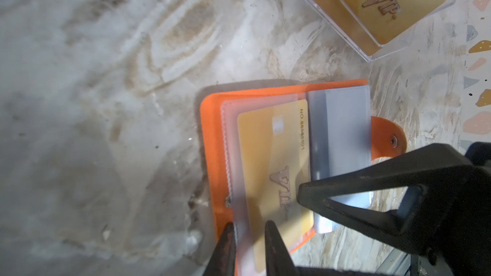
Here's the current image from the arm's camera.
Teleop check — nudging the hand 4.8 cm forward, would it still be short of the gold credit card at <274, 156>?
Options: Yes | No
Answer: No
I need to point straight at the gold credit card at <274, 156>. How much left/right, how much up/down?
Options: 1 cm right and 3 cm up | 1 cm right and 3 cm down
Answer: 1 cm right and 3 cm up
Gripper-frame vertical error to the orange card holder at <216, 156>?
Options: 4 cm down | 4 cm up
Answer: 4 cm up
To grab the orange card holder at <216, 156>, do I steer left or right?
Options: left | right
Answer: left
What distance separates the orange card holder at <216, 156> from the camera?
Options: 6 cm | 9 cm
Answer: 9 cm
